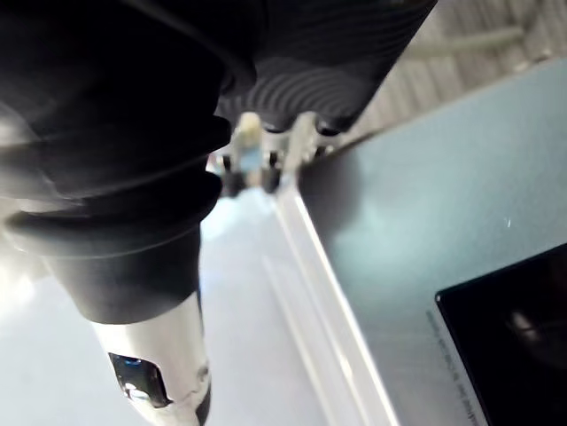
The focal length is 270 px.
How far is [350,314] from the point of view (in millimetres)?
94

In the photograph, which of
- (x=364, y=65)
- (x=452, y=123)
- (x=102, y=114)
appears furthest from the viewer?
(x=452, y=123)

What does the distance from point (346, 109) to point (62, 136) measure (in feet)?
0.216

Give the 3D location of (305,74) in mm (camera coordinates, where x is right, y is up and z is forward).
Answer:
(7, 34, 61)

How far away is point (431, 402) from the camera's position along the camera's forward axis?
0.086 metres

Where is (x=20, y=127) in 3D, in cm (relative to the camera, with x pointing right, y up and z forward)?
(-3.6, 1.4, 3.7)

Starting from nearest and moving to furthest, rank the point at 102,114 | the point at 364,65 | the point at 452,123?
1. the point at 102,114
2. the point at 364,65
3. the point at 452,123

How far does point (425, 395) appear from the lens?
0.087 metres

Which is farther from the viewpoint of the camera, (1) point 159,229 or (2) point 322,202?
(2) point 322,202

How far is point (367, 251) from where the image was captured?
0.091 metres

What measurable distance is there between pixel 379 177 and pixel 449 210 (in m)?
0.024

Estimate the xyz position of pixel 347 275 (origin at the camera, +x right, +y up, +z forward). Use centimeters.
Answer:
(2.5, -1.8, 9.3)

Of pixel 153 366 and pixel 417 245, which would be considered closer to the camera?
pixel 153 366

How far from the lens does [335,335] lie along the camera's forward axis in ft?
0.331

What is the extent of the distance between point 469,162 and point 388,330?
0.060 metres

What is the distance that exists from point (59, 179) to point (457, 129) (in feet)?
0.335

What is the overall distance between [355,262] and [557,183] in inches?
2.56

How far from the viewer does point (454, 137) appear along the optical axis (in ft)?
0.276

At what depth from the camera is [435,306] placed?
8.7cm

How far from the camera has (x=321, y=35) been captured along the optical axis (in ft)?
0.169

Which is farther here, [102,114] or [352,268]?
[352,268]

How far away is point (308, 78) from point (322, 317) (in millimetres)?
81

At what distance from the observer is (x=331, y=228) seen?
94 mm
